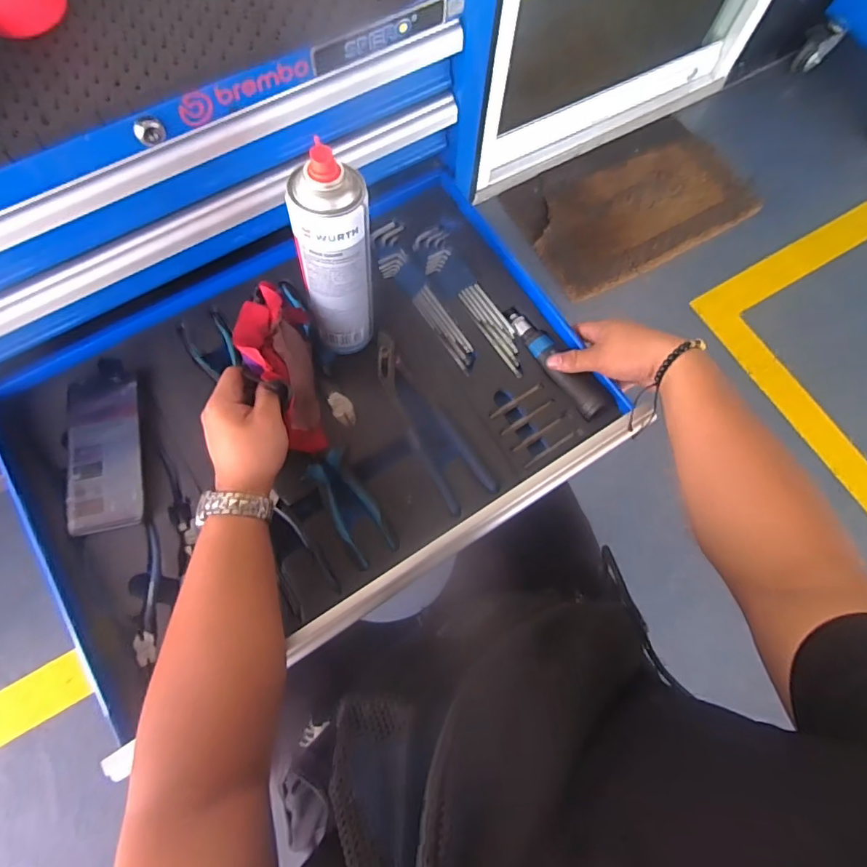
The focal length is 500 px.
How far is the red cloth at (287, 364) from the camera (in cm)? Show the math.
Opposite edges: (263, 281), (291, 450)
True size ≈ 16.8 cm
Size in the image = √((291 - 263)² + (450 - 281)²) = 171 px
Distance from the camera = focal length · true size / size in the image = 500 · 16.8 / 171 = 49.1 cm
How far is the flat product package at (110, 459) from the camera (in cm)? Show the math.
Opposite edges: (105, 361), (104, 531)
True size ≈ 17.9 cm
Size in the image = √((105 - 104)² + (531 - 361)²) = 170 px
Distance from the camera = focal length · true size / size in the image = 500 · 17.9 / 170 = 52.6 cm
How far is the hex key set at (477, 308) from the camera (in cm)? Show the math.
Opposite edges: (424, 230), (516, 378)
True size ≈ 21.1 cm
Size in the image = √((516 - 424)² + (378 - 230)²) = 174 px
Distance from the camera = focal length · true size / size in the image = 500 · 21.1 / 174 = 60.6 cm
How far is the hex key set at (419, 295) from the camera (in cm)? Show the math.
Opposite edges: (380, 226), (465, 373)
True size ≈ 20.5 cm
Size in the image = √((465 - 380)² + (373 - 226)²) = 170 px
Distance from the camera = focal length · true size / size in the image = 500 · 20.5 / 170 = 60.3 cm
